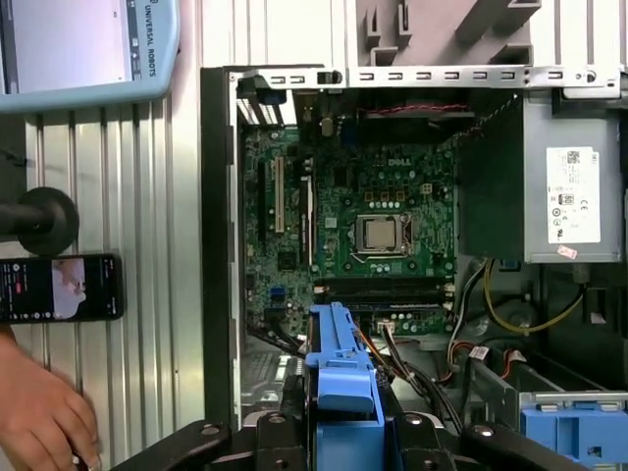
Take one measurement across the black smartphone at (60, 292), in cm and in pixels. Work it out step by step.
True size ≈ 7.7 cm
Edges: (59, 257), (62, 321)
Size in the image = √((62 − 59)² + (321 − 257)²) = 64 px
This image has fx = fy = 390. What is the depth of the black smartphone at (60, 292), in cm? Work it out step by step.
Depth = focal length × true size / size in the image = 390 × 7.7 / 64 = 46.9 cm
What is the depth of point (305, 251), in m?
0.38
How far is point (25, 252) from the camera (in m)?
0.48
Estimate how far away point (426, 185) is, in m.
0.44
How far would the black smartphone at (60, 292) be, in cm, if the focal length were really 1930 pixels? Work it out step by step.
Depth = focal length × true size / size in the image = 1930 × 7.7 / 64 = 232.2 cm
